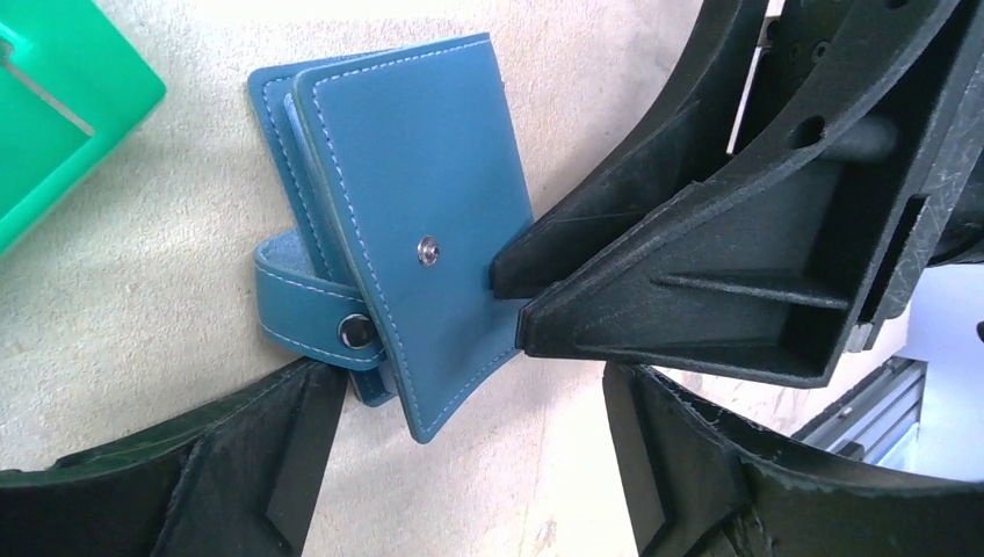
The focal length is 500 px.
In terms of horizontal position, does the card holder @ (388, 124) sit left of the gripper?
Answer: Yep
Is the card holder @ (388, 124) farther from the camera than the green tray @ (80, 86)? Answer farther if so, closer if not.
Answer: Farther
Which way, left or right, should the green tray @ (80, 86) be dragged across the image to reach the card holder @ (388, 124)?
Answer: Right
